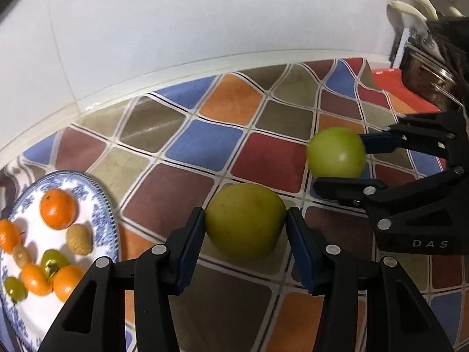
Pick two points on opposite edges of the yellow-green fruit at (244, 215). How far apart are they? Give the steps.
Actual span: about 4.2 cm
Edge pixels: (230, 257), (256, 184)
Span in pixels = sqrt((256 - 230)^2 + (257 - 184)^2) = 77 px
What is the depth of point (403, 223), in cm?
7.2
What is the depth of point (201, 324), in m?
0.099
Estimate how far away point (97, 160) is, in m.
0.195
